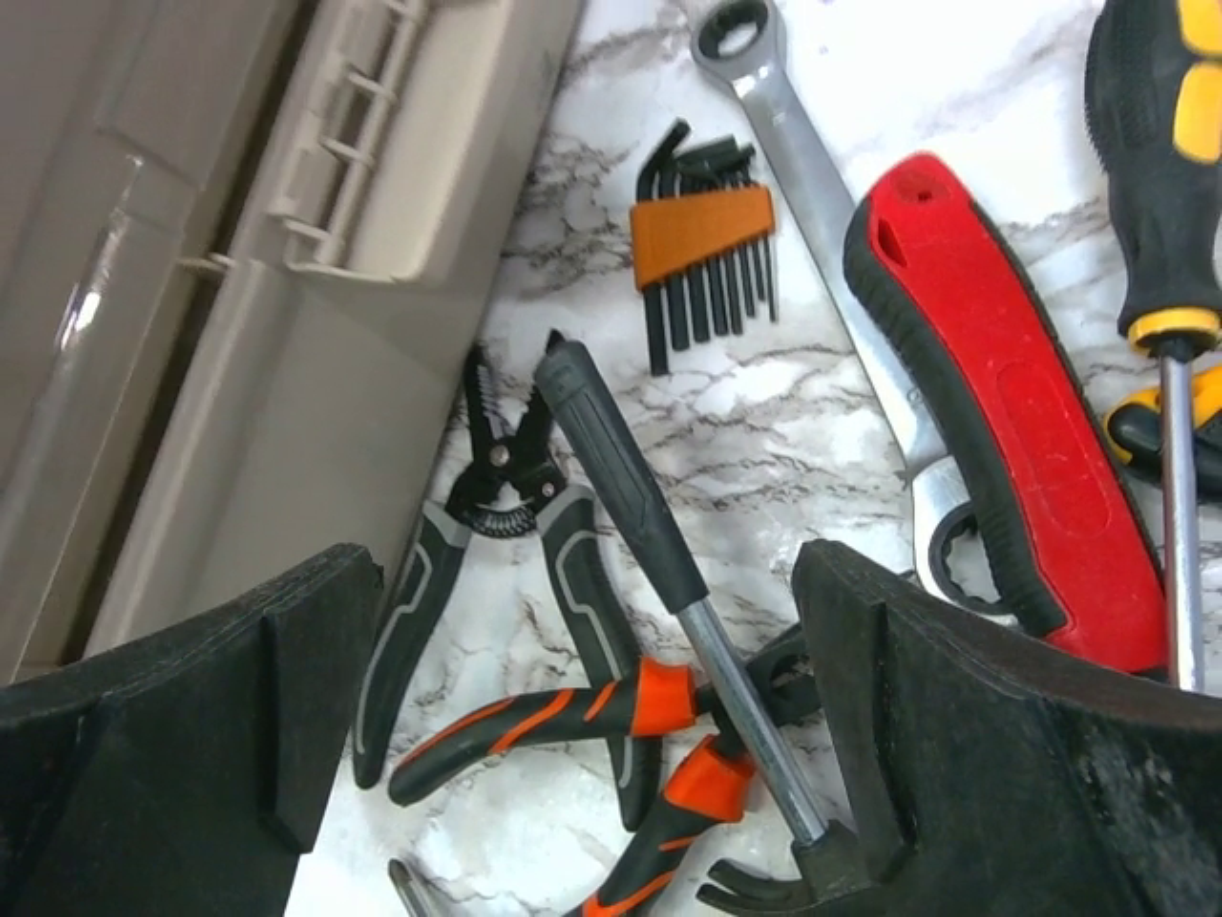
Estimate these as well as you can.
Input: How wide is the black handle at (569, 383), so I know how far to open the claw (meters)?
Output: 0.015 meters
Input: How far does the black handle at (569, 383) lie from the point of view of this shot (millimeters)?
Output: 203 millimeters
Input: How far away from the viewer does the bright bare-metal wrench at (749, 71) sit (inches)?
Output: 10.0 inches
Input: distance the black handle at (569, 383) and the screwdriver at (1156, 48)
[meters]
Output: 0.162 meters
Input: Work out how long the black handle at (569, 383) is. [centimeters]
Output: 7.8 centimeters
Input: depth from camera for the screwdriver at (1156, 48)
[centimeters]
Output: 17.5 centimeters
